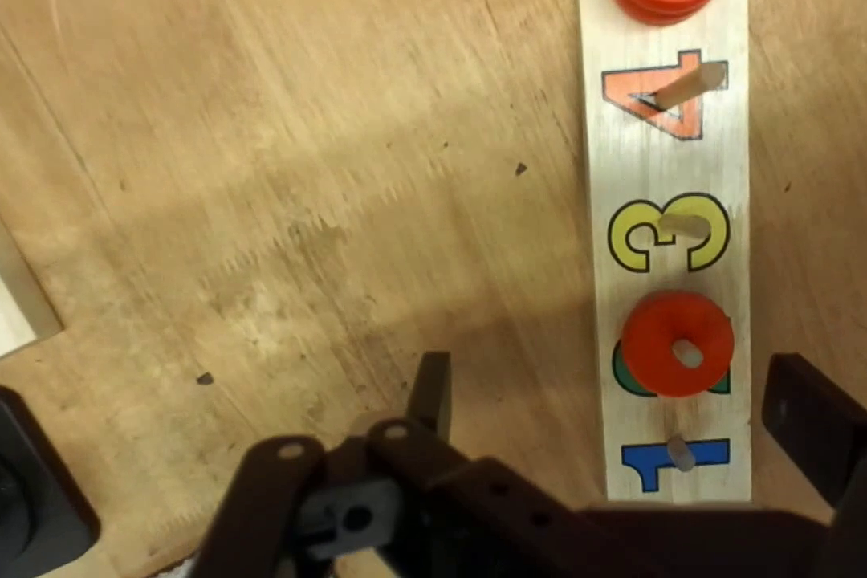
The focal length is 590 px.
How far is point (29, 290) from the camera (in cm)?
21.3
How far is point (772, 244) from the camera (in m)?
0.213
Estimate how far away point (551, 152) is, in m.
0.208
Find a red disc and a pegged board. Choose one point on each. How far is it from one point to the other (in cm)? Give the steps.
Red disc: pixel (673, 315), depth ≈ 19.5 cm
Pegged board: pixel (666, 155), depth ≈ 20.3 cm
Offset across the image ≈ 5.5 cm
Depth offset = 20.3 - 19.5 = 0.8 cm
Total distance = √(offset across the image² + depth offset²) = √(5.5² + 0.8²) = 5.6 cm
